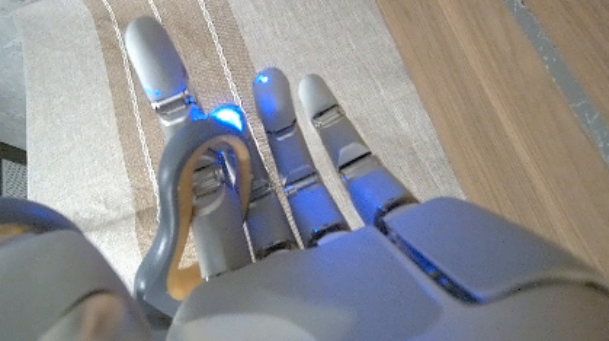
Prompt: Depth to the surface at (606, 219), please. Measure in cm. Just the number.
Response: 32.1

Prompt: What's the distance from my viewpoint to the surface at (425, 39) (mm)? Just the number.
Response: 512

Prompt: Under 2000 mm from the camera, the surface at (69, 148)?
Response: yes

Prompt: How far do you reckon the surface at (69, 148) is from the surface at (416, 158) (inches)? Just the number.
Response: 27.7

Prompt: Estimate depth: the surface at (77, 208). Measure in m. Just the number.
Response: 0.600

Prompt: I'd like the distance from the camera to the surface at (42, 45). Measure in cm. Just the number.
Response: 72.0

